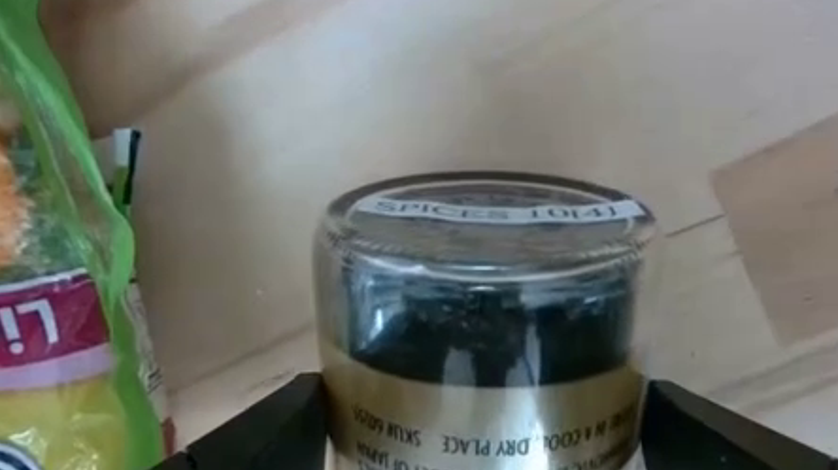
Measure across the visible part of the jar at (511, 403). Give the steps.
Actual size ≈ 4.9 cm
Edges: (333, 403), (642, 403)
Apparent size = 642 − 333 = 309 px
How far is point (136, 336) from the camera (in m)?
0.13
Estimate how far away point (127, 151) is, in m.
0.12
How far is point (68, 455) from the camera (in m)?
0.12
